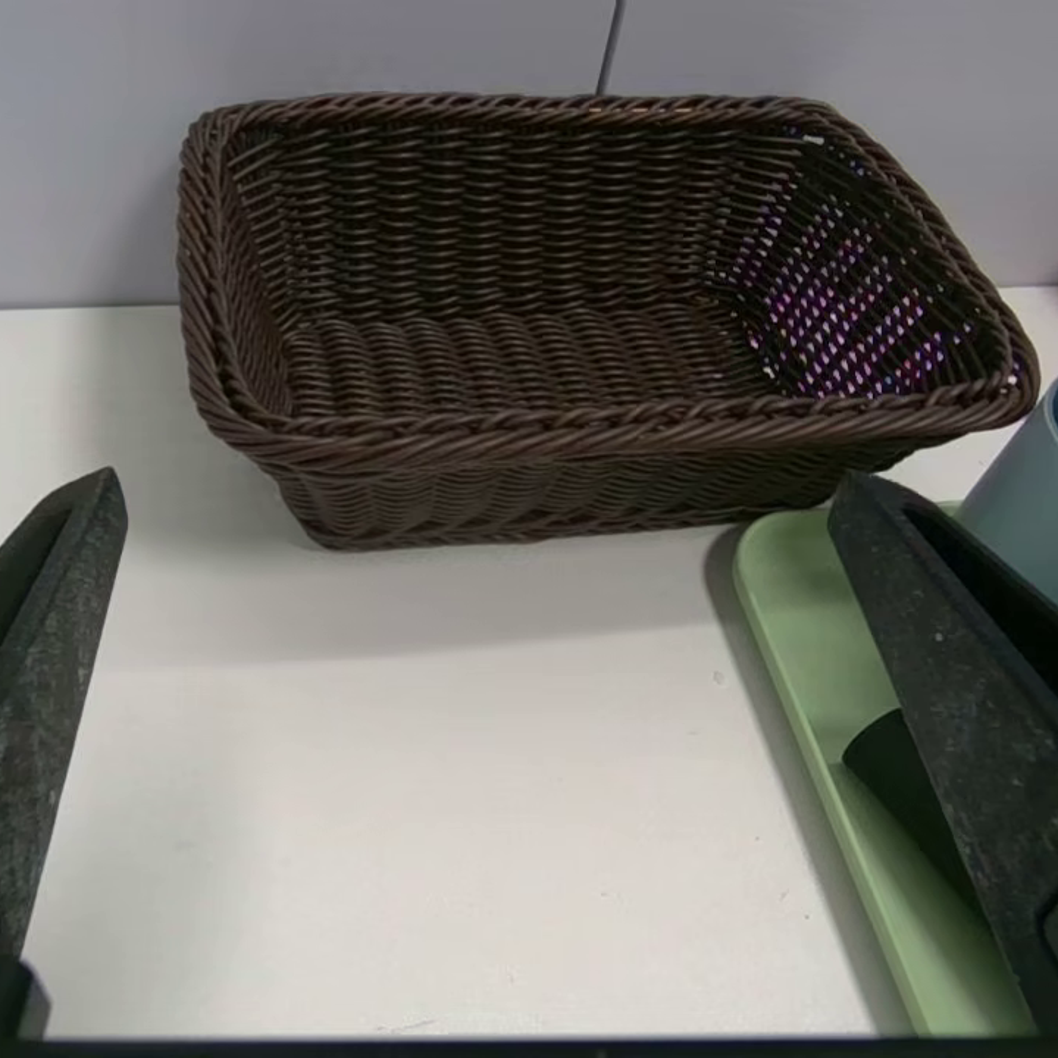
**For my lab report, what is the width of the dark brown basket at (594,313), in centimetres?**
19.1

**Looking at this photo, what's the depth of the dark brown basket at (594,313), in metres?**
0.470

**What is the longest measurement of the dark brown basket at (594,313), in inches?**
11.7

